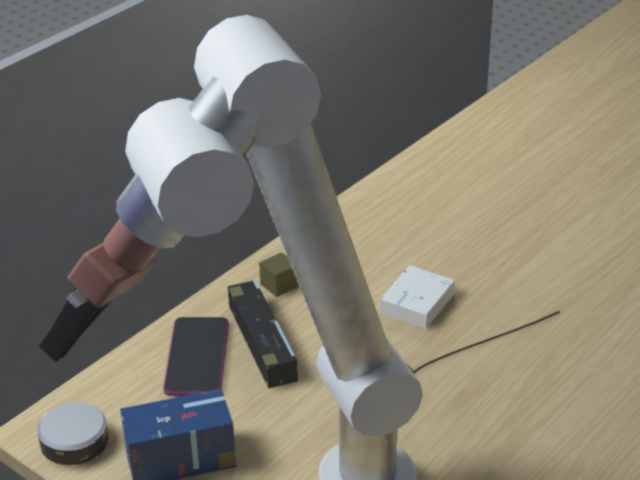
Need depth of the box seen at 417,296 from the camera. (Unit: metres) A rough figure will do.
=> 1.9
the depth at the can seen at 73,434, in metres? A rough figure will do.
=> 1.7
Give an estimate of the distance between the can seen at 73,434 and the surface at 250,209. (Unit: metres) A rough figure will do.
=> 0.9
